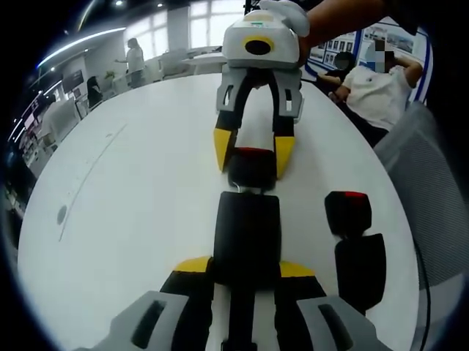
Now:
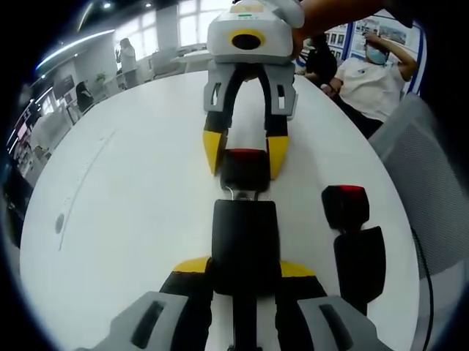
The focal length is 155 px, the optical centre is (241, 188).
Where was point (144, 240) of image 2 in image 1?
[146, 235]
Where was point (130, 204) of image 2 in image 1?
[134, 199]
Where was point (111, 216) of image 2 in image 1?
[115, 209]
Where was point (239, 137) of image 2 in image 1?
[247, 137]
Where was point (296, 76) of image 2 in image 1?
[303, 82]
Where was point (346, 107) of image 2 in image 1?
[352, 114]
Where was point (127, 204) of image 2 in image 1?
[132, 199]
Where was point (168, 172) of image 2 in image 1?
[173, 170]
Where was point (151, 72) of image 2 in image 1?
[160, 73]
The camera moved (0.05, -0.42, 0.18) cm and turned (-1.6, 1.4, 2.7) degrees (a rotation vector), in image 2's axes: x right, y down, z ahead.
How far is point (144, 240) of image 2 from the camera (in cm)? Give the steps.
Match in image 1: (146, 235)
Lens distortion: too large to triangulate
Depth ≈ 13.1 cm
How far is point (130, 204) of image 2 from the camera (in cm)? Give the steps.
Match in image 1: (134, 199)
Lens distortion: too large to triangulate
Depth ≈ 15.4 cm
